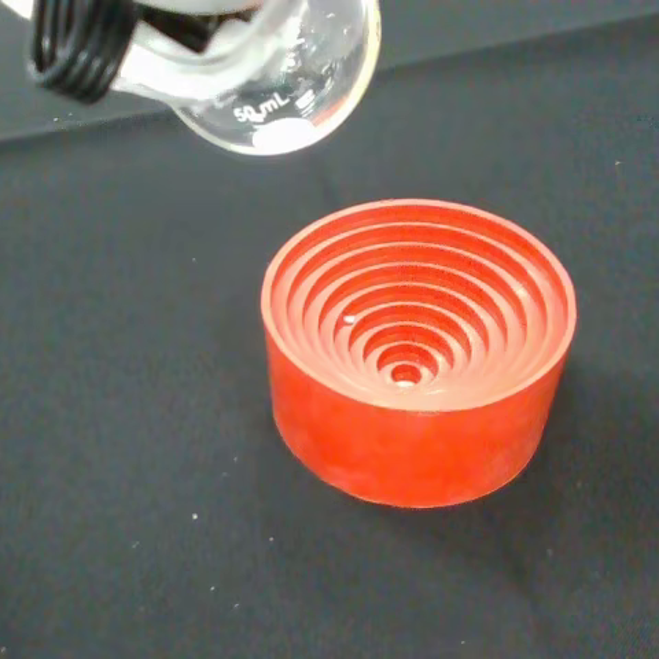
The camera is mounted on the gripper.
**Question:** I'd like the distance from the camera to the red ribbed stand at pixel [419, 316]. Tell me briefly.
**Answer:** The distance between the lens and the red ribbed stand at pixel [419, 316] is 29.2 cm.

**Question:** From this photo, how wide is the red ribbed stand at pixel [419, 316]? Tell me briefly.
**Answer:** Edge to edge, the red ribbed stand at pixel [419, 316] spans 8.6 cm.

